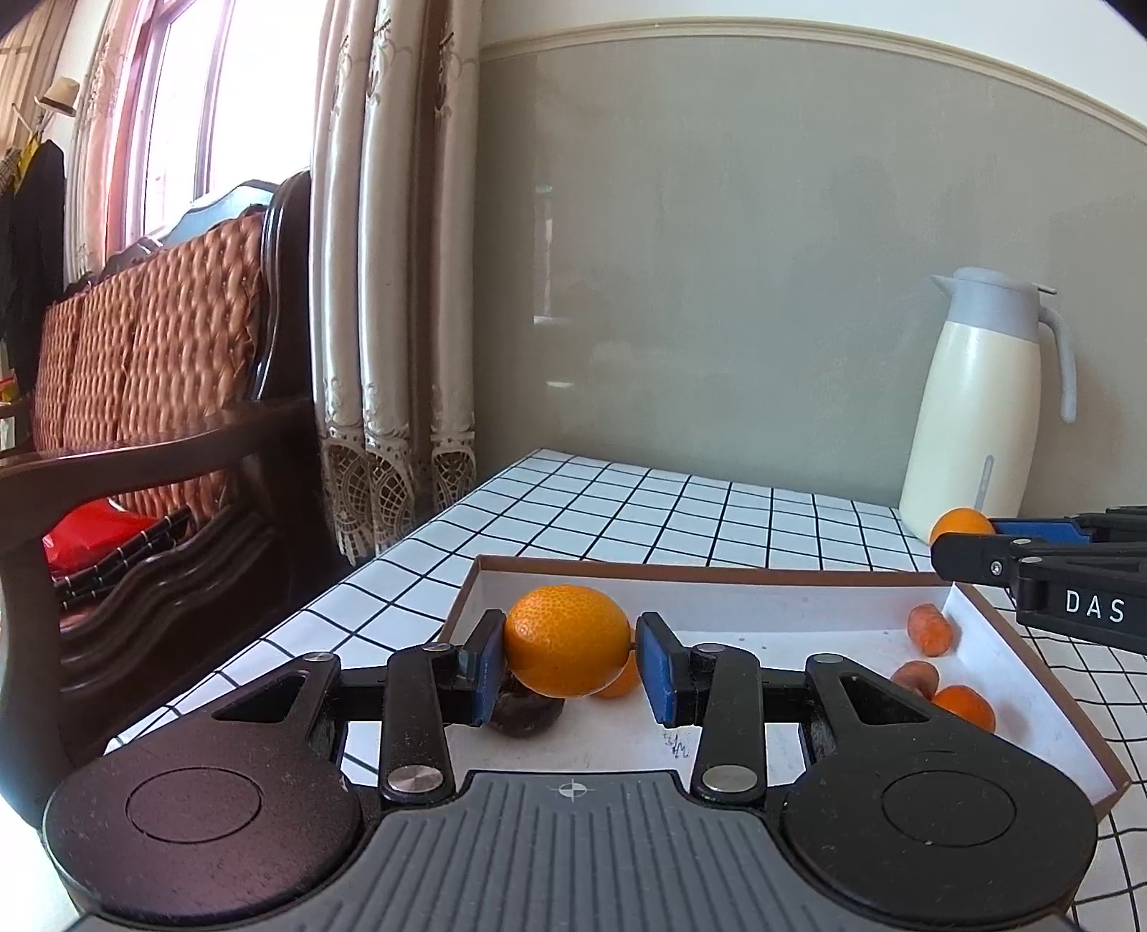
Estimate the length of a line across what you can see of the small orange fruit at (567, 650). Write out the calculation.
Physical size ~ 3.1 cm
Edges: (567, 584), (567, 697)
Size in the image = 697 - 584 = 113 px
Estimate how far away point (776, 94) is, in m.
0.45
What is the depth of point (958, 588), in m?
0.29
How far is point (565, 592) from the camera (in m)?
0.14
